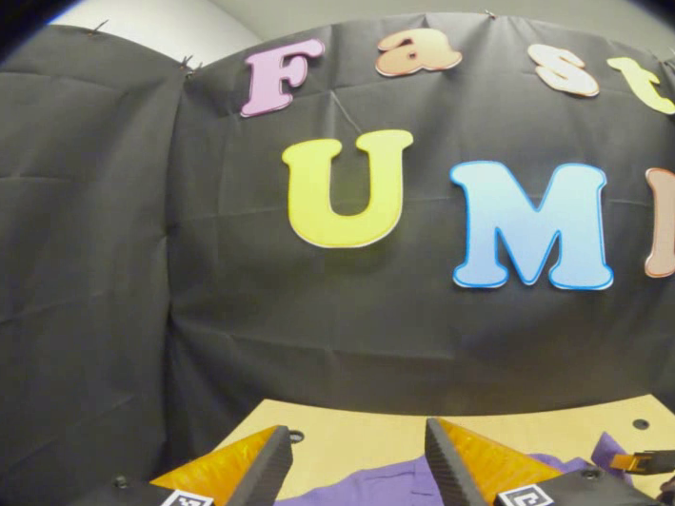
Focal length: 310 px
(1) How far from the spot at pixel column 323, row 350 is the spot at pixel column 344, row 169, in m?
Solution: Around 0.603 metres.
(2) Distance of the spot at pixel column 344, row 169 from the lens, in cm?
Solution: Around 86.8 centimetres.
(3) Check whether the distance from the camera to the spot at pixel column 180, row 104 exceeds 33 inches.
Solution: Yep.
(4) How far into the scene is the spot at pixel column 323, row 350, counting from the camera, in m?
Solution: Around 0.839 metres.
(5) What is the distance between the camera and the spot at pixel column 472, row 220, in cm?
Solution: Around 70.8 centimetres.
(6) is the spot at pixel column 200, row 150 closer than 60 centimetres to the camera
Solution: Nope.
